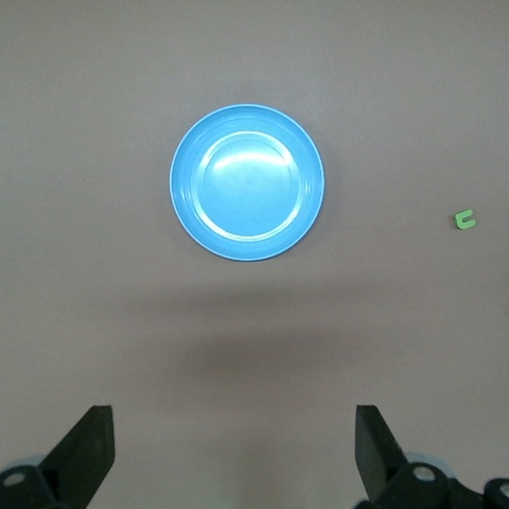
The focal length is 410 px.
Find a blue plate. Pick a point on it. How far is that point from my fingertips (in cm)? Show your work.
Where the fingertips would meet: pixel (236, 414), depth ≈ 16.4 cm
Blue plate: pixel (248, 175), depth ≈ 54.3 cm
Forward = object depth - fingertip depth = 54.3 - 16.4 = 37.9 cm
Right of the fingertips ≈ -0.7 cm
Down from the fingertips ≈ -17.2 cm
Straight-line distance = √(forward² + right² + down²) = √(37.9² + (-0.7)² + (-17.2)²) = 41.6 cm
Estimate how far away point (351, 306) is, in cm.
57.3
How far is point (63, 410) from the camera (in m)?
0.595
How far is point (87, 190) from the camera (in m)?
0.548
